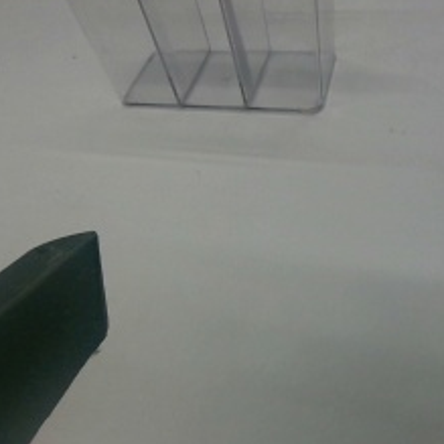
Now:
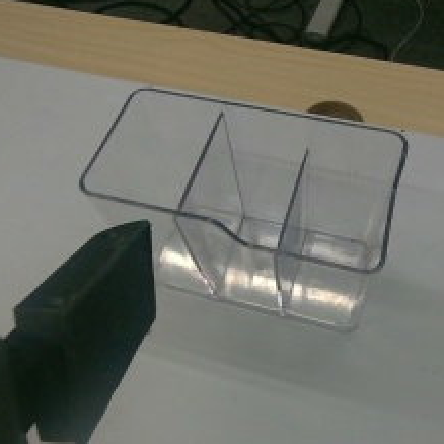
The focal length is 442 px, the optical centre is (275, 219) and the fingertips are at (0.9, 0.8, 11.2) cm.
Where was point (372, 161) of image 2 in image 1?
out of view
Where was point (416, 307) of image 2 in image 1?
[381, 88]
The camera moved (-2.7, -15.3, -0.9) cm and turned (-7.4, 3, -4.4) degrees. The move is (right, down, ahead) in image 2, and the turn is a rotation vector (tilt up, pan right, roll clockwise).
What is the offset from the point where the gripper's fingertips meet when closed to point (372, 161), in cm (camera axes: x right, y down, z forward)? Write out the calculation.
In image 1: out of view, so can't triangulate
Depth ≈ 21.5 cm
Right of the camera = (x − centre x) × depth / focal length = (372 − 275) × 21.5 / 442 = 4.7 cm
Down from the camera = (y − centre y) × depth / focal length = (161 − 219) × 21.5 / 442 = -2.8 cm
Offset = (right, down, depth) − fingertips = (4.7, -2.8, 21.5) − (0.9, 0.8, 11.2) = (3.8, -3.6, 10.3) cm
Between the fingers? no
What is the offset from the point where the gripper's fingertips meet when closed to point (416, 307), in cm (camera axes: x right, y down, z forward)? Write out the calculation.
In image 1: (381, 88)
Lens distortion: small
With the camera's turn undone = (381, 88) rotated by (7.4, -3, 4.4) degrees = (373, 33)
Shift in y = 33 − 307 = -274 px
Pixels from centre = 33 − 219 = -186 px
Depth = (focal length × move down − pixels from centre × move ahead) / shift = (442 × (-15.3) − (-186) × (-0.9)) / (-274) = (-6762.6 − 167.4) / (-274) = -6930 / (-274) = 25.3 cm
Right of the camera = (x − centre x) × depth / focal length = (416 − 275) × 25.3 / 442 = 8.1 cm
Down from the camera = (y − centre y) × depth / focal length = (307 − 219) × 25.3 / 442 = 5.0 cm
Offset = (right, down, depth) − fingertips = (8.1, 5.0, 25.3) − (0.9, 0.8, 11.2) = (7.2, 4.2, 14.1) cm
Between the fingers? no
